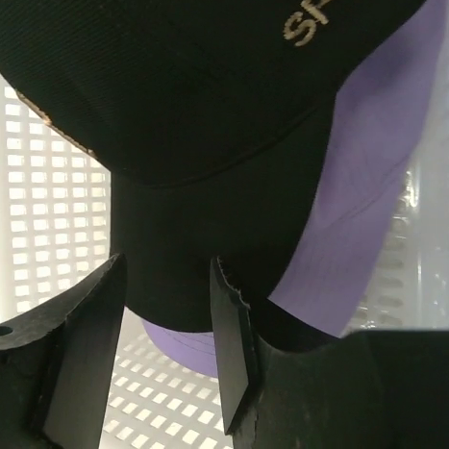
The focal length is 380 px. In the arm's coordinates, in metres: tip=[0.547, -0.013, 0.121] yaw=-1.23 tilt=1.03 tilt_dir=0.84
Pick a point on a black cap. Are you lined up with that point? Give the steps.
Black cap: at (198, 92)
Where the gripper would land if it went straight down: (194, 261)
Gap right in the picture ≈ 0.030 m
Gap up in the picture ≈ 0.057 m
Picture right, in the arm's axes = (cos(yaw), sin(yaw)) = (cos(-1.23), sin(-1.23)) = (0.334, -0.942)
Picture up, in the arm's axes = (-sin(yaw), cos(yaw)) = (0.942, 0.334)
Move = gap right * picture right + gap up * picture up = 0.030 * (0.334, -0.942) + 0.057 * (0.942, 0.334) = (0.064, -0.009) m
Goal = tip + move = (0.547, -0.013) + (0.064, -0.009) = (0.611, -0.022) m
Length of the move = sqrt(0.064^2 + (-0.009)^2) = 0.065 m
Lined up (within 0.02 m)? 0.065 >= 0.02, so no
